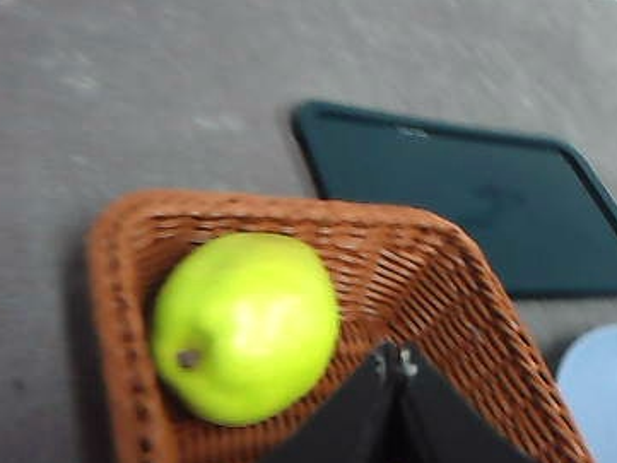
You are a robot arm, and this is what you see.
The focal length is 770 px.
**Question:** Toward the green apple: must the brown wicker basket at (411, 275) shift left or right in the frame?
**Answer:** Left

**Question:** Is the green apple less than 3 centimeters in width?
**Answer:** No

